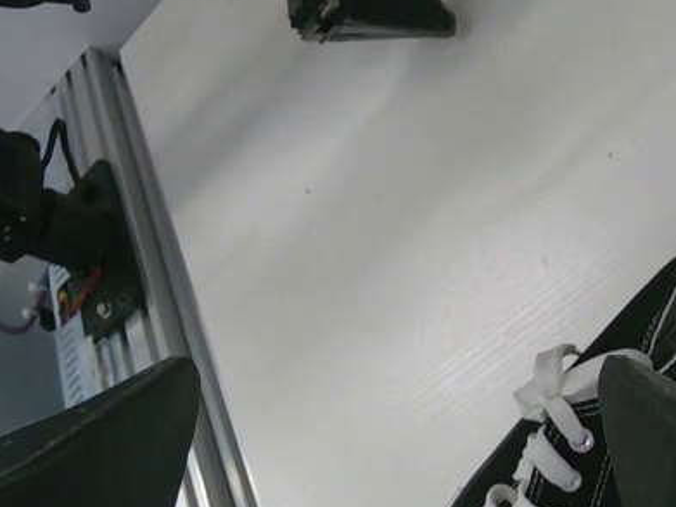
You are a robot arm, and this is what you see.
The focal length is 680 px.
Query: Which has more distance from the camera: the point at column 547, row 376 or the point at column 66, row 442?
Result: point at column 547, row 376
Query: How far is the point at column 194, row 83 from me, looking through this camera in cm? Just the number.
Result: 66.7
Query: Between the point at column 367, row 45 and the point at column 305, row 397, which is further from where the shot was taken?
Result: point at column 367, row 45
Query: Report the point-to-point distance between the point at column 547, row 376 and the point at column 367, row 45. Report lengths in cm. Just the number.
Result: 34.2
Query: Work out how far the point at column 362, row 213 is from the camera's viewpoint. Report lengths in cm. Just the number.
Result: 46.3
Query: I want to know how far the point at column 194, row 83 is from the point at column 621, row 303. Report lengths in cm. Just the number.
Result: 47.8
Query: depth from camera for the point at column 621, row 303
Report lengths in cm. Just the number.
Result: 32.3
